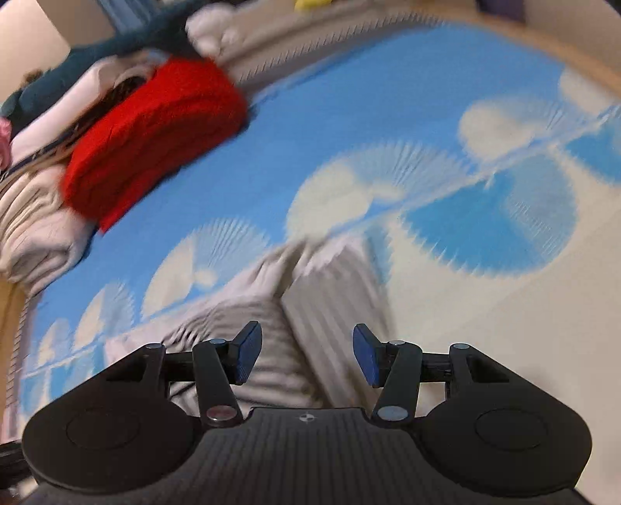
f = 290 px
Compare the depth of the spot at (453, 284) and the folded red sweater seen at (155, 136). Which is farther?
the folded red sweater seen at (155, 136)
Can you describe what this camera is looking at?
A black two-fingered gripper is at the bottom of the view, above a surface covered in blue and cream fabric with a fan-like pattern. A crumpled striped grey and white cloth lies just beyond the fingers. Off to the left is a pile of folded textiles in red, white and dark colours.
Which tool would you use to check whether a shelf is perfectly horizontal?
A spirit level
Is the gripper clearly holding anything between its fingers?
No, its fingers are open and nothing is clearly gripped, though a striped cloth lies just beyond them.
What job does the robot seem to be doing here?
It seems to be handling or folding clothes, with a crumpled striped cloth in front of it and folded items piled nearby.
